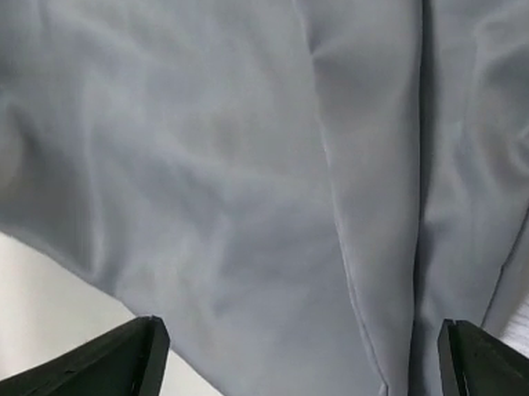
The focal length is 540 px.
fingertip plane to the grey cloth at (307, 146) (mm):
109
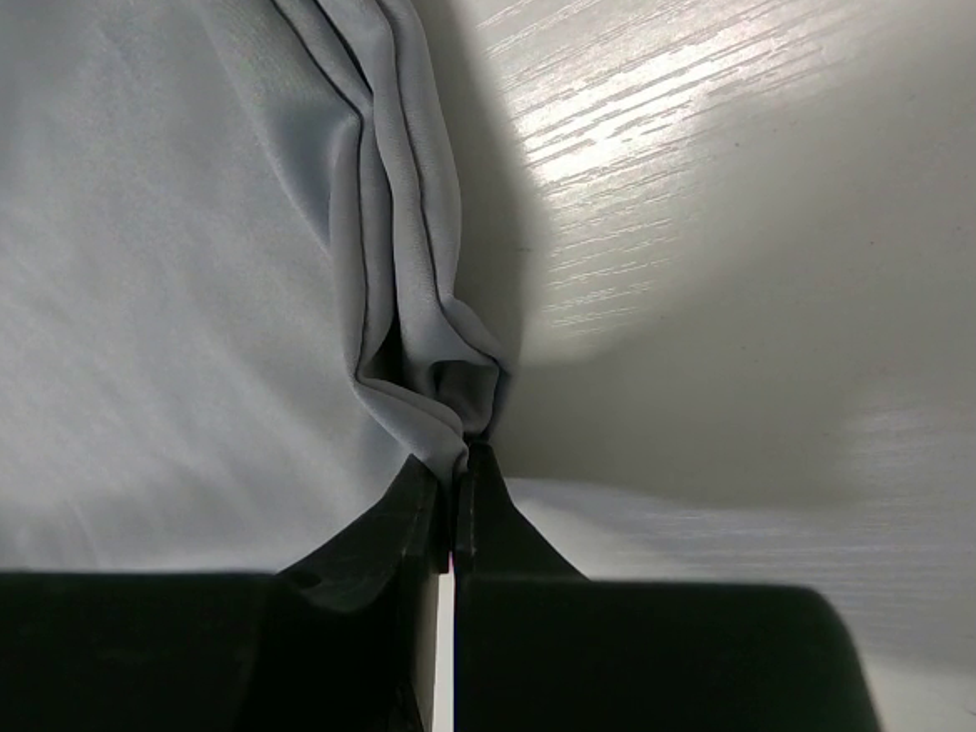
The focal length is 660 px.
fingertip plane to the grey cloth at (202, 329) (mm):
41
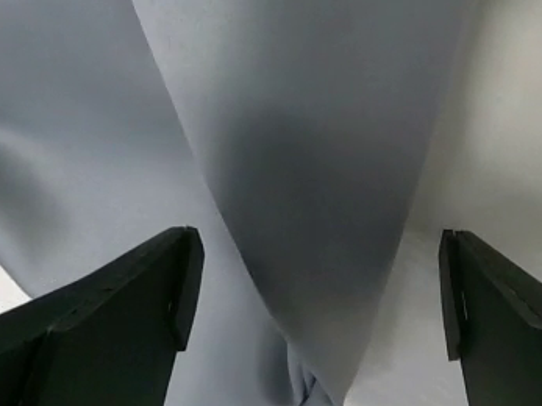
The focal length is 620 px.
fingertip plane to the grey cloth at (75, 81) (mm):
31
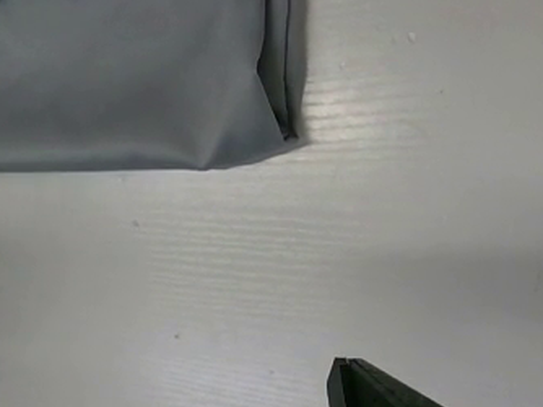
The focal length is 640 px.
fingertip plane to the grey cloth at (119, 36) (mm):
209
